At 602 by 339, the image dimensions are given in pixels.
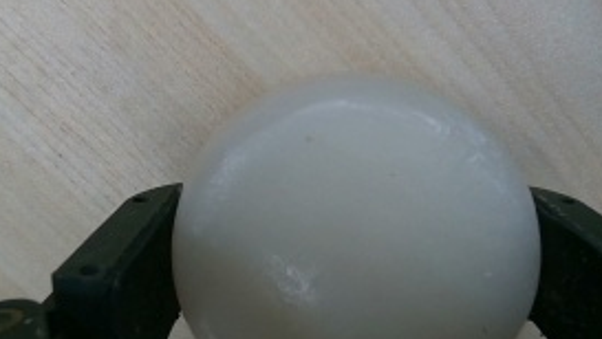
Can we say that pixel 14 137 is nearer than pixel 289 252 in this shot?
No

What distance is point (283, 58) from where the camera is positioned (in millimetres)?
109

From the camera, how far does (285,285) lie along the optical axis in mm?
77

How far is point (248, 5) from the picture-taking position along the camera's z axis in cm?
10.7

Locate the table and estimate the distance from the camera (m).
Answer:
(5, 53), 0.110 m

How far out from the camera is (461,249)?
0.247 ft

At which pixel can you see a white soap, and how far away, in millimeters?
(353, 252), 75 millimeters

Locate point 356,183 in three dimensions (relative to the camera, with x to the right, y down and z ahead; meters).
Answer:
(0.009, 0.002, 0.074)

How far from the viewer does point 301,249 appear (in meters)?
0.076

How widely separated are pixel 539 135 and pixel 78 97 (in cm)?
10.7

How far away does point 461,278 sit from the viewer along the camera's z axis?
0.249ft

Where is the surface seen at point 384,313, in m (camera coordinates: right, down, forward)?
(0.014, 0.023, 0.076)

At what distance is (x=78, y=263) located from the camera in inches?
2.66

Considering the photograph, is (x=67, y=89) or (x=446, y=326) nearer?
(x=446, y=326)

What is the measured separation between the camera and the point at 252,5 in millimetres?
107

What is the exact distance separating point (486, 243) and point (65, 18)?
0.100 meters

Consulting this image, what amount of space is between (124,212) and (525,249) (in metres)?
0.068
